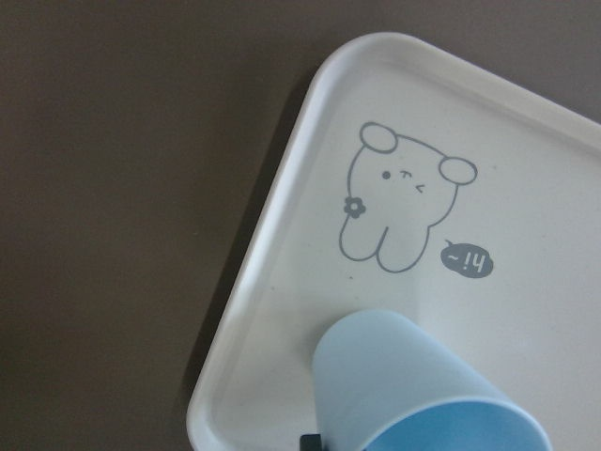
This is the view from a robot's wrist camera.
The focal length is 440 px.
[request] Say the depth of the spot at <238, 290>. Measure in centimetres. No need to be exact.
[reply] Around 20 centimetres
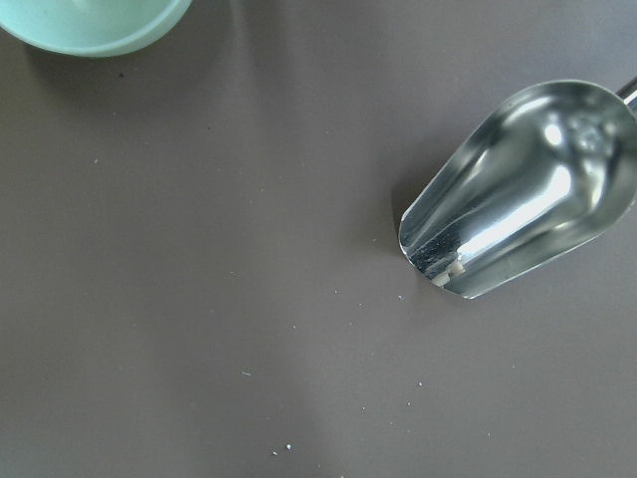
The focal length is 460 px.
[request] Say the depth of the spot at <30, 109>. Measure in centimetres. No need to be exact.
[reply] Around 30 centimetres
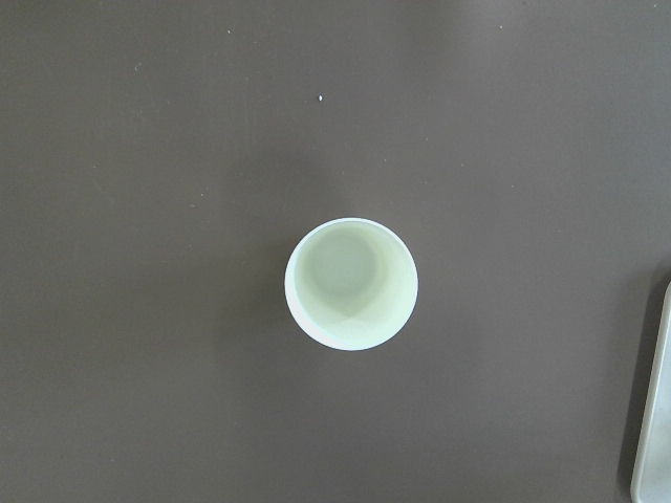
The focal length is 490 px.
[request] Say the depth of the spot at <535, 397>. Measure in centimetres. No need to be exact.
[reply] Around 38 centimetres
